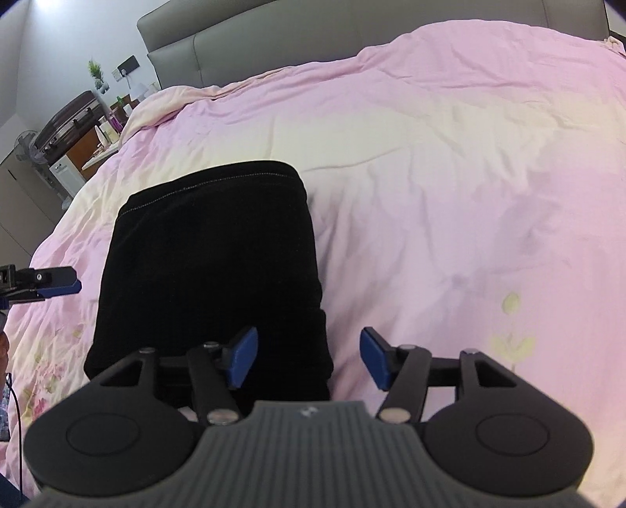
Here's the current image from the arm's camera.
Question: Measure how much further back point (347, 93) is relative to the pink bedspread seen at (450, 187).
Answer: 10.0 inches

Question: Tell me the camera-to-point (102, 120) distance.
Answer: 51.8 inches

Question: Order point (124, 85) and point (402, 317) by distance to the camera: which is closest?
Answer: point (402, 317)

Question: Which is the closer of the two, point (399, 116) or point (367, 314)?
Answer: point (367, 314)

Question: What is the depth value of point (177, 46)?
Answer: 38.5 inches

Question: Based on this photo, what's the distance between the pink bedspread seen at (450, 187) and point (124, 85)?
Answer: 81.4 inches

